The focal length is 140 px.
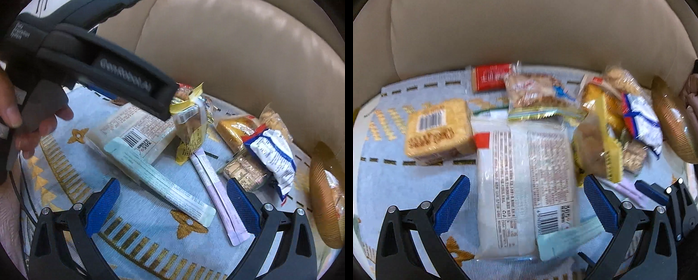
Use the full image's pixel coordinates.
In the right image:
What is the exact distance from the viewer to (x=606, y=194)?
0.078 metres

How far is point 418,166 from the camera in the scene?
12.6 centimetres

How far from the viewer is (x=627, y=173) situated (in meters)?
0.182

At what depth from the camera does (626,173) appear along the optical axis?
0.182 meters

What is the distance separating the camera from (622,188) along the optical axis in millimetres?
166

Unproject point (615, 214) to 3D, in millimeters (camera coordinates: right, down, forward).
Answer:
(55, 46, 64)

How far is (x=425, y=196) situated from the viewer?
117mm

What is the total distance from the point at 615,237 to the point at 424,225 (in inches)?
4.05

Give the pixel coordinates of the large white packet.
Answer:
(522,186)

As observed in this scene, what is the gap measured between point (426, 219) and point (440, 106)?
0.107 metres

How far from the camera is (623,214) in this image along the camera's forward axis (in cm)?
6.2

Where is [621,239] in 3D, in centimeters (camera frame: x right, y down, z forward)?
(4.9, 5.1, 4.5)

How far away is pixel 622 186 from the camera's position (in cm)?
16.7
